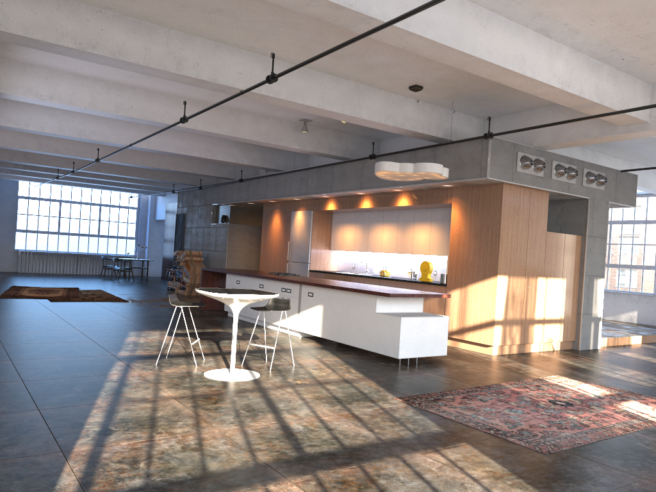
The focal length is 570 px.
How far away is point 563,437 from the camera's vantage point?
4.79 metres

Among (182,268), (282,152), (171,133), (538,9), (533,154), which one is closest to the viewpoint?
(538,9)

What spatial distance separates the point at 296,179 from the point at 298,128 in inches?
82.9

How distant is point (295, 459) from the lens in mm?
3892

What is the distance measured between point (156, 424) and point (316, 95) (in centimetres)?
508

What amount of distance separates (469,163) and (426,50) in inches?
137

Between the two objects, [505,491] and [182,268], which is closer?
[505,491]

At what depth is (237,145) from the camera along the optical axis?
13458 millimetres

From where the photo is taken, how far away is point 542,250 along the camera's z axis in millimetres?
9496

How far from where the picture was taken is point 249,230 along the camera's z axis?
16387mm

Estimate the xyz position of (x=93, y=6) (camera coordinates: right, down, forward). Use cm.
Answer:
(-283, -275, 619)

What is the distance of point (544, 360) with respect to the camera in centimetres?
871

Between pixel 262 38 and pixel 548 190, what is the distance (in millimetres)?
5246

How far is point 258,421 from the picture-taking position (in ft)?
15.4

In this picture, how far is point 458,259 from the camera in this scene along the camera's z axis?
9537mm

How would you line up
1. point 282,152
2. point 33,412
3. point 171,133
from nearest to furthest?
point 33,412, point 171,133, point 282,152

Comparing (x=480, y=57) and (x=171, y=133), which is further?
(x=171, y=133)

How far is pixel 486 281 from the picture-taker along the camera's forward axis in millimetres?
9024

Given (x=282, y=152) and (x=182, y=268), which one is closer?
(x=282, y=152)

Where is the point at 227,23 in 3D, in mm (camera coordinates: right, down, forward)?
(-1413, -2664, 6430)

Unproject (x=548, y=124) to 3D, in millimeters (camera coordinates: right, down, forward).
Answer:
(2609, -1783, 7561)

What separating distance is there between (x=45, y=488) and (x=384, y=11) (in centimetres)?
434

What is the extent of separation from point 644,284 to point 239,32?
46.0 ft
